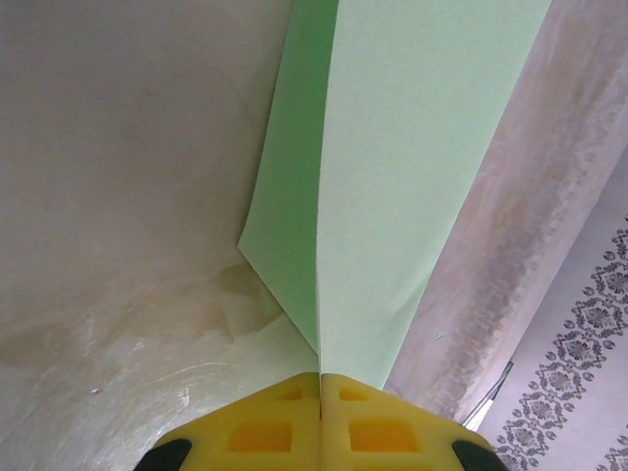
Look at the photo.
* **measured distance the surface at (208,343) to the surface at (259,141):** 4 cm
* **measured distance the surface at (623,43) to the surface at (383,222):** 24 cm
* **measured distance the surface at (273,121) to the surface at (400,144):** 5 cm
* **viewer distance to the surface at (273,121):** 7 cm
